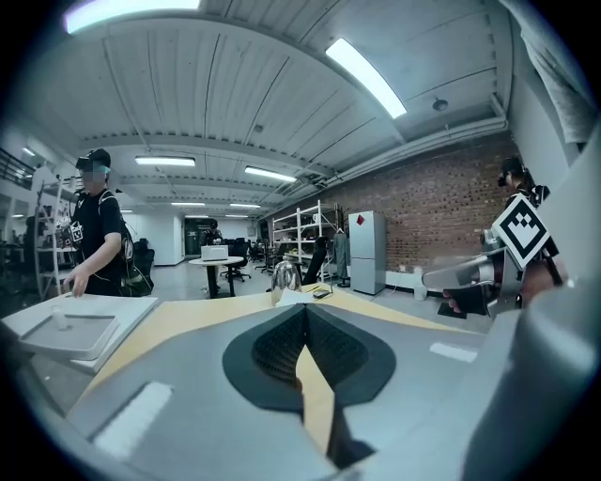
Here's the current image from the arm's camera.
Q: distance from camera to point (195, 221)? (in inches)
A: 195.4 inches
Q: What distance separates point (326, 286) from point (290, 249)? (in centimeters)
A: 401.0 centimeters
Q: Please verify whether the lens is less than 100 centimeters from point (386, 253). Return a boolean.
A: False
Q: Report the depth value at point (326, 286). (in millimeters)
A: 905 millimeters
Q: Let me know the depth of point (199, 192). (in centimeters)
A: 406.5 centimeters
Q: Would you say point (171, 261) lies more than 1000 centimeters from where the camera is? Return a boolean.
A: False
